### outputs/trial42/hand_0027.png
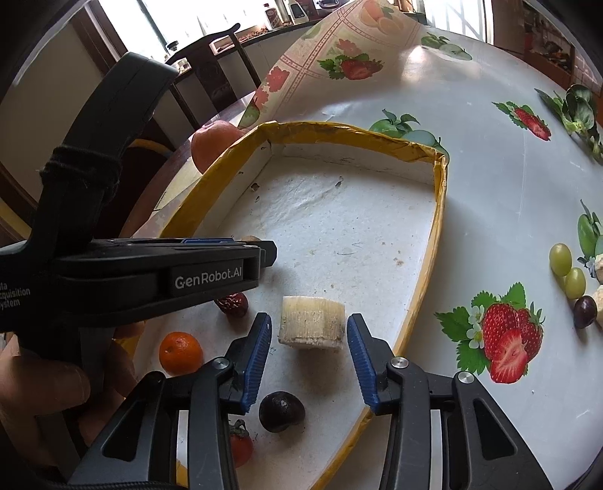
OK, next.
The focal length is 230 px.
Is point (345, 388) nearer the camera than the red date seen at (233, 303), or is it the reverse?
point (345, 388)
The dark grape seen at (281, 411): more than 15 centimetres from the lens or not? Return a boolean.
false
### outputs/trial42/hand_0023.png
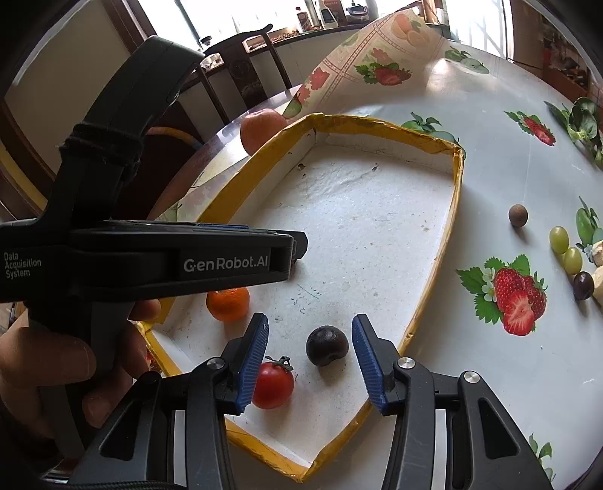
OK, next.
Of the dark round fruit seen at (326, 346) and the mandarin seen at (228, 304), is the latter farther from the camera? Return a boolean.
true
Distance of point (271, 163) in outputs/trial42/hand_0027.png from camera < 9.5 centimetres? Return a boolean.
false
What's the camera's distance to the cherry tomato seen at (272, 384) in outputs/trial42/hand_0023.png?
12.5 centimetres
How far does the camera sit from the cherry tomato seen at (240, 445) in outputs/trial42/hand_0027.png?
10.1 centimetres
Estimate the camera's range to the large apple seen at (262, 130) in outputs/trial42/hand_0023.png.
26.2 centimetres
